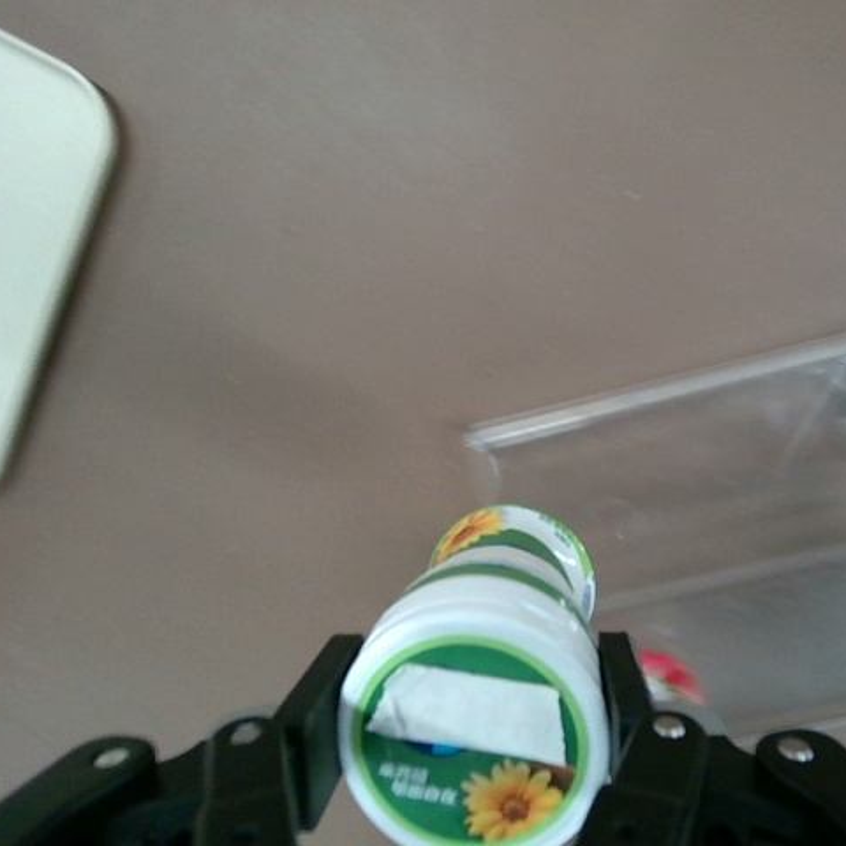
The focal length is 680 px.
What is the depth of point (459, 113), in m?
0.364
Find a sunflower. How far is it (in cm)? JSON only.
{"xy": [510, 802], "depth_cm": 12.8}
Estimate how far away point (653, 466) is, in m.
0.395
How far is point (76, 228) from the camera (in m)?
0.383
